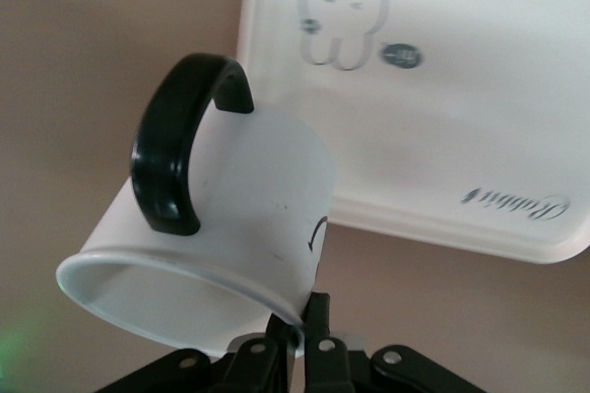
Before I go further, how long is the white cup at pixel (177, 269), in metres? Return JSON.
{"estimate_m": 0.114}
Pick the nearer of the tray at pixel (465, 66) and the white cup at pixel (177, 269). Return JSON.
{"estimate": "white cup"}
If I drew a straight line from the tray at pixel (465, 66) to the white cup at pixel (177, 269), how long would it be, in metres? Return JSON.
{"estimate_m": 0.226}
